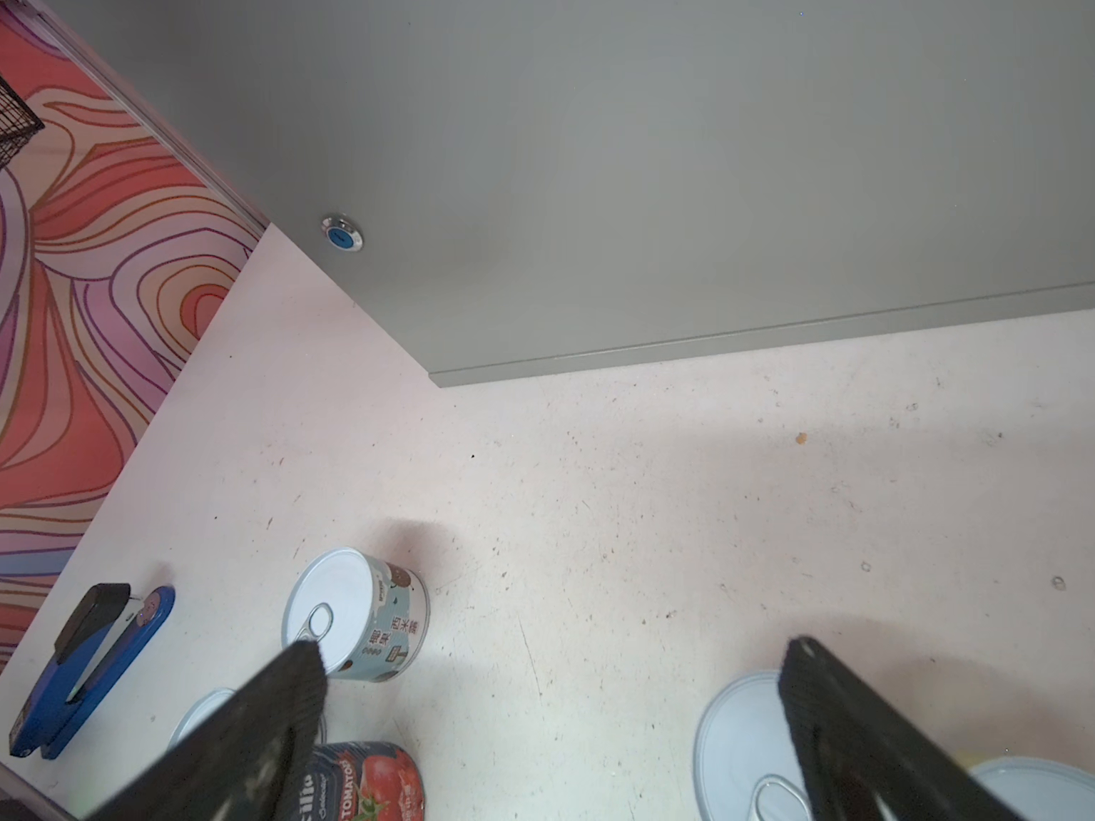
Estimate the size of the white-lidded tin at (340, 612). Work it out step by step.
True size: about 9.4 cm
Endpoints: (290, 594), (421, 641)
Size in pixels = sqrt((421 - 290)^2 + (641 - 594)^2) = 139 px
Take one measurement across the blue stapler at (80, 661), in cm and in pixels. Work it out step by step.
True size: about 6.1 cm
Endpoints: (56, 642), (111, 686)
Size in pixels = sqrt((111 - 56)^2 + (686 - 642)^2) = 70 px
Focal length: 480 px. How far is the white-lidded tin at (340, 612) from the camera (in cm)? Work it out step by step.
Distance = focal length * true size / size in pixels = 480 * 9.4 / 139 = 32.5 cm
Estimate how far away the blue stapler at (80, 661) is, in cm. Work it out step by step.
Distance = focal length * true size / size in pixels = 480 * 6.1 / 70 = 41.8 cm
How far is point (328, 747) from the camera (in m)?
0.267
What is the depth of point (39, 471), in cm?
60.4
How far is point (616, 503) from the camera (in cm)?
33.5
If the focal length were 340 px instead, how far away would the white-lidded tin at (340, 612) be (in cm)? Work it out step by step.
Distance = focal length * true size / size in pixels = 340 * 9.4 / 139 = 23.0 cm
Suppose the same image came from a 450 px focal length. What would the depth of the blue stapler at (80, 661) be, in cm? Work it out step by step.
Distance = focal length * true size / size in pixels = 450 * 6.1 / 70 = 39.2 cm
